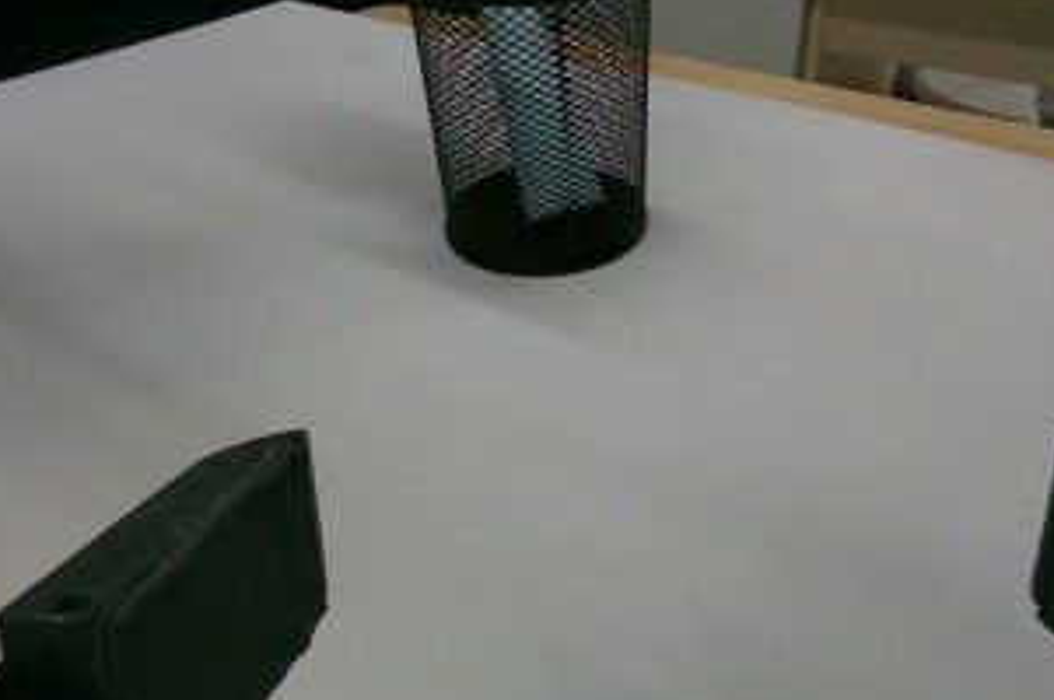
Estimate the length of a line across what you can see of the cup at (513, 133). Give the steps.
Actual size: about 7.6 cm
Edges: (432, 133), (646, 133)
Apparent size = 646 - 432 = 214 px
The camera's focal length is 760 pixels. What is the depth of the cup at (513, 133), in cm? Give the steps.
Distance from the camera = focal length * actual size / apparent size = 760 * 7.6 / 214 = 27.0 cm
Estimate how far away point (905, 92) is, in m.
1.860
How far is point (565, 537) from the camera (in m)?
0.194
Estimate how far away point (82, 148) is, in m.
0.387
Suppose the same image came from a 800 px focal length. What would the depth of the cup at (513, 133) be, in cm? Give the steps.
Distance from the camera = focal length * actual size / apparent size = 800 * 7.6 / 214 = 28.4 cm
